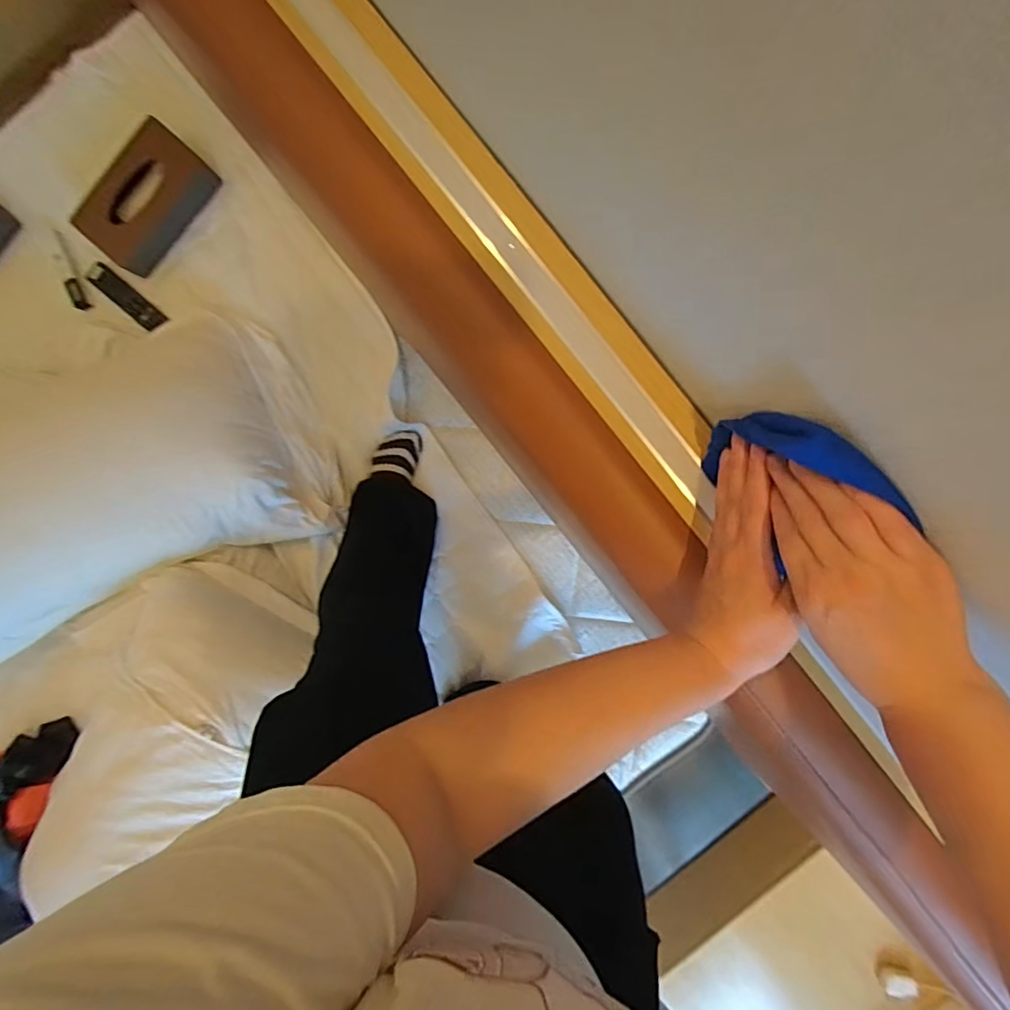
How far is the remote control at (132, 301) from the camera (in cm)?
113.9
